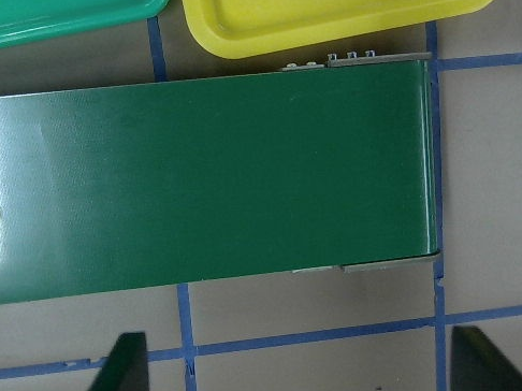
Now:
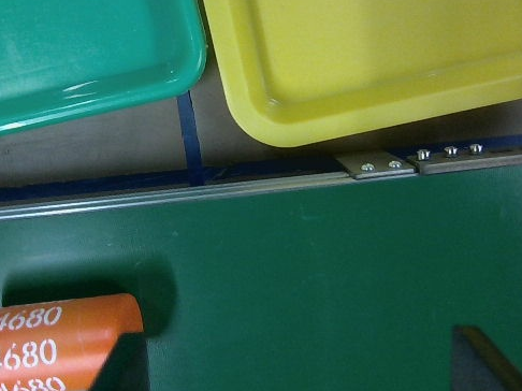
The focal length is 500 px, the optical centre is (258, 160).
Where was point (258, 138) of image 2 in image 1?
[211, 51]
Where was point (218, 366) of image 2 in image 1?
[179, 219]
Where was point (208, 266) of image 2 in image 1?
[172, 138]
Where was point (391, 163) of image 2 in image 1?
[309, 63]
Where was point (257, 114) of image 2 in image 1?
[210, 32]
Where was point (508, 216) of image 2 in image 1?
[393, 101]
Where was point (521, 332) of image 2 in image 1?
[407, 191]
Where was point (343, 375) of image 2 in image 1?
[275, 226]
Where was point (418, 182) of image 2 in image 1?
[327, 72]
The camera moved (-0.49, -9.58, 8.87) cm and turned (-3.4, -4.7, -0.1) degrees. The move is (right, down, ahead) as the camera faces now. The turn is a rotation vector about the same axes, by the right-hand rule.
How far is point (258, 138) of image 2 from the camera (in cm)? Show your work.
Match in image 1: (211, 51)
Lens distortion: small
Without the rotation = (211, 51) rotated by (3.4, 4.7, 0.1) degrees = (252, 20)
Disparity in y = 20 - 138 = -118 px
Pixels from centre = 20 - 160 = -140 px
Depth = (focal length * move down - pixels from centre * move ahead) / disparity = (500 * (-9.58) - (-140) * 8.87) / (-118) = (-4790 - (-1241.8)) / (-118) = -3548.2 / (-118) = 30.1 cm
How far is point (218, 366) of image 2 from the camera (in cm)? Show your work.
Match in image 1: (179, 219)
Lens distortion: small
Without the rotation = (179, 219) rotated by (3.4, 4.7, 0.1) degrees = (221, 189)
Disparity in y = 189 - 366 = -177 px
Pixels from centre = 189 - 160 = 29 px
Depth = (focal length * move down - pixels from centre * move ahead) / disparity = (500 * (-9.58) - 29 * 8.87) / (-177) = (-4790 - 257.23) / (-177) = -5047.23 / (-177) = 28.5 cm
